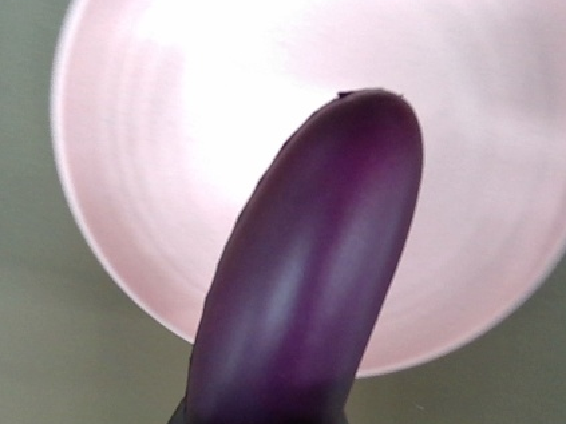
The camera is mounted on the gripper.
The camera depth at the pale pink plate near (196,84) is twenty centimetres.
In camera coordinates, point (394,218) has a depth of ten centimetres.
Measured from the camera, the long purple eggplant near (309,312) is ten centimetres away.
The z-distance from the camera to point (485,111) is twenty centimetres.
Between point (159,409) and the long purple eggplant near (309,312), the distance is twenty-two centimetres.
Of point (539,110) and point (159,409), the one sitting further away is point (159,409).
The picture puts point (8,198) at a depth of twenty-four centimetres.
